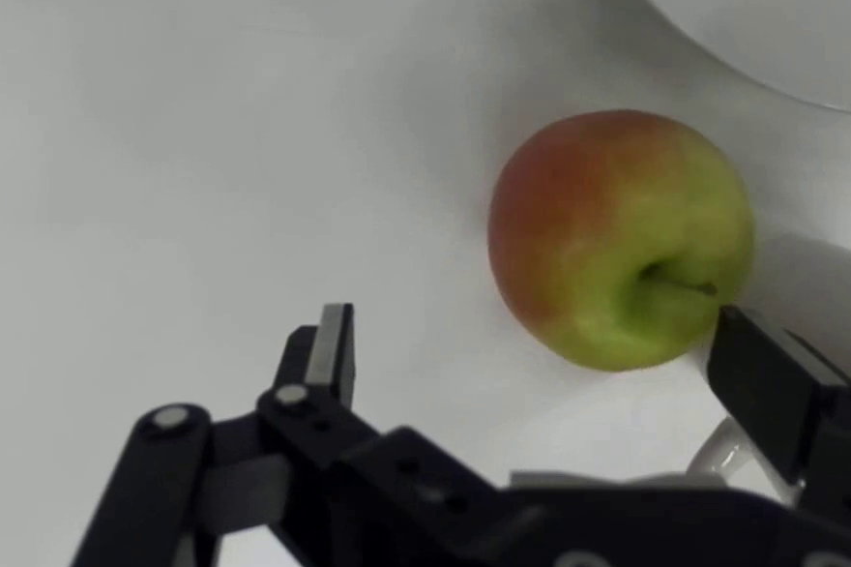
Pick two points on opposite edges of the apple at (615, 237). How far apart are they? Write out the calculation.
Real size ~ 6.3 cm
Edge pixels: (540, 341), (694, 130)
Size in pixels = sqrt((694 - 540)**2 + (341 - 130)**2) = 261 px
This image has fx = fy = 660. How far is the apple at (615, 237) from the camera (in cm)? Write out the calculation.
Depth = focal length * real size / size in pixels = 660 * 6.3 / 261 = 15.9 cm
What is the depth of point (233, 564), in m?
0.257
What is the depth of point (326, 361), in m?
0.129
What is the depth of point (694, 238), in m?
0.153
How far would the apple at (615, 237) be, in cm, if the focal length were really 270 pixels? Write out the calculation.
Depth = focal length * real size / size in pixels = 270 * 6.3 / 261 = 6.5 cm
